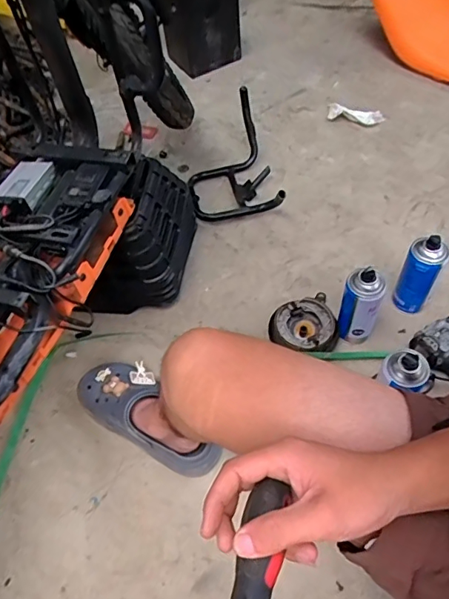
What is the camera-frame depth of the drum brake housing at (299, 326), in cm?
90.0
